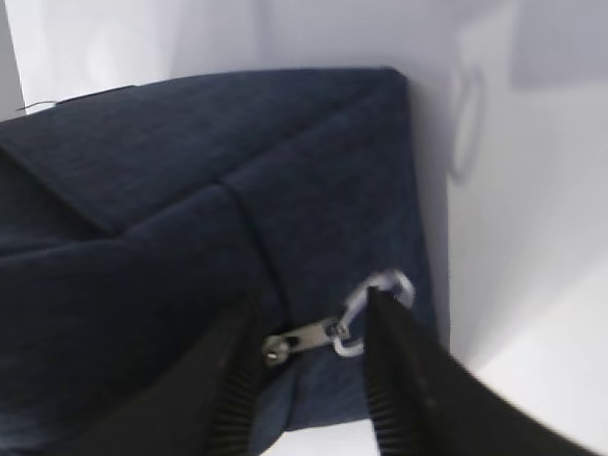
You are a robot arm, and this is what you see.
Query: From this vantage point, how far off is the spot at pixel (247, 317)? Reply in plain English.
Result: Roughly 10.3 cm from the viewpoint.
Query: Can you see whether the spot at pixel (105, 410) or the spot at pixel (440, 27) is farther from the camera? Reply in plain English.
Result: The spot at pixel (440, 27) is farther.
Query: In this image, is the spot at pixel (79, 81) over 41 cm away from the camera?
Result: Yes
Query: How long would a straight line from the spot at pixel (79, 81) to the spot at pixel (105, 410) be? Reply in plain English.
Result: The distance is about 47.3 cm.
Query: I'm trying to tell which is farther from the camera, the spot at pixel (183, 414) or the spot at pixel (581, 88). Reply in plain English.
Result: Farther: the spot at pixel (581, 88)
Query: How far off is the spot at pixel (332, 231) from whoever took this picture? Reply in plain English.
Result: Around 15.4 cm.
